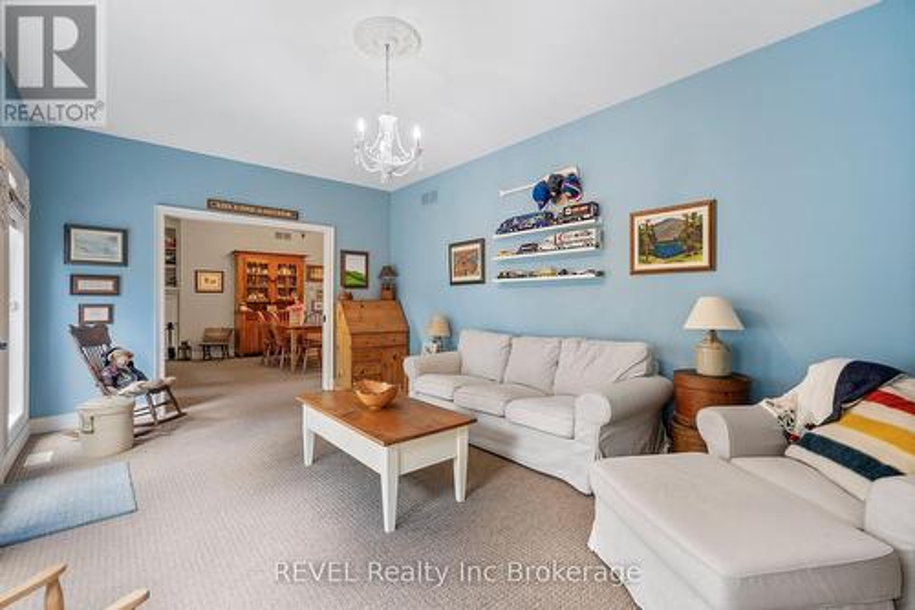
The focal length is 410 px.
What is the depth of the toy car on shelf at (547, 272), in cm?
379.4
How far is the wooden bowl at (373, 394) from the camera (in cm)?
262.3
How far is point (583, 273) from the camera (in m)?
3.498
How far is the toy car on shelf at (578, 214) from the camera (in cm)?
352.1
